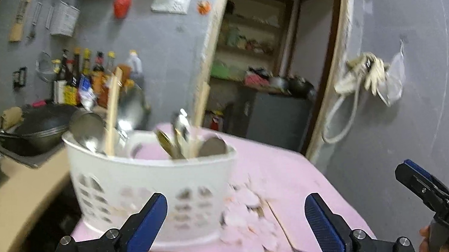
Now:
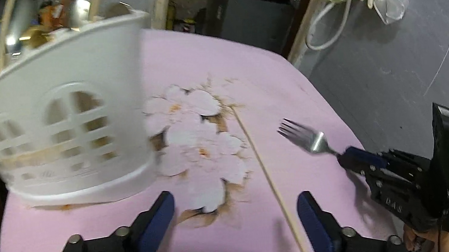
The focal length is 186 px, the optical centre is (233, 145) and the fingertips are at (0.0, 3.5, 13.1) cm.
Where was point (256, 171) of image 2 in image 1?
[284, 243]
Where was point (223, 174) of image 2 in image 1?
[263, 244]
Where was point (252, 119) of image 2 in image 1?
[280, 209]
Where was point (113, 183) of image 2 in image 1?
[195, 241]
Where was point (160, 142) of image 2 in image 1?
[222, 221]
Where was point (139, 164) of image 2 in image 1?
[210, 233]
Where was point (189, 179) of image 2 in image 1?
[243, 244]
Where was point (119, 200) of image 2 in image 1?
out of view
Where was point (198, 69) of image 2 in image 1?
[241, 170]
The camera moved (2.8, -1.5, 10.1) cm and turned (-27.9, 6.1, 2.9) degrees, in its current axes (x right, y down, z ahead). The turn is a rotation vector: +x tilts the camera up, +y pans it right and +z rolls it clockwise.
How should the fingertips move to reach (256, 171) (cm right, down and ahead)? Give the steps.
Same point in image 1: (284, 243)
Lens distortion: too large to triangulate
Depth by eye ~ 18.3 cm
Right of the camera = (x - centre x) * depth / focal length = (256 - 233) * 18.3 / 186 = 2.3 cm
Down from the camera = (y - centre y) * depth / focal length = (171 - 145) * 18.3 / 186 = 2.6 cm
From the fingertips = (right, down, depth) - fingertips = (2.3, 2.6, 18.3) - (0.0, 3.5, 13.1) = (2.3, -0.9, 5.2) cm
Would closing now pinch that exact spot? no
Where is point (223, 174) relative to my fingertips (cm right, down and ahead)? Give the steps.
Same point in image 1: (263, 244)
Lens distortion: too large to triangulate
Depth by eye ~ 16.9 cm
Right of the camera = (x - centre x) * depth / focal length = (223 - 233) * 16.9 / 186 = -0.9 cm
Down from the camera = (y - centre y) * depth / focal length = (174 - 145) * 16.9 / 186 = 2.6 cm
From the fingertips = (right, down, depth) - fingertips = (-0.9, 2.6, 16.9) - (0.0, 3.5, 13.1) = (-0.9, -0.9, 3.8) cm
Would closing now pinch that exact spot? no
